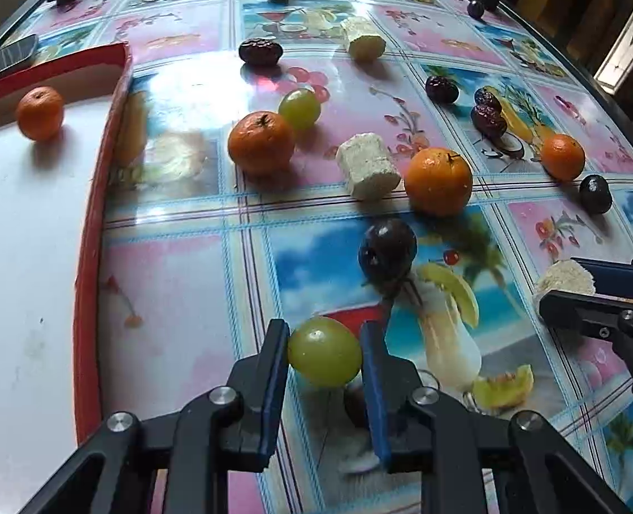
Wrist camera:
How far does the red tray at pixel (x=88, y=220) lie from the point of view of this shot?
around 0.120 m

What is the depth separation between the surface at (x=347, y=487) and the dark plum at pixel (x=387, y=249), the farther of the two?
around 0.031 m

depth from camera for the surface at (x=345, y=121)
around 0.204 m

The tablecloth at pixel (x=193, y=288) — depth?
around 0.143 m

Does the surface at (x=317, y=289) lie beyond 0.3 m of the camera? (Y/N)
N

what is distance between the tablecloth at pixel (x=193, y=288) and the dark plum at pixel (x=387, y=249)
around 0.084 m

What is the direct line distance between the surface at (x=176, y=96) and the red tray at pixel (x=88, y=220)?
around 0.122 m

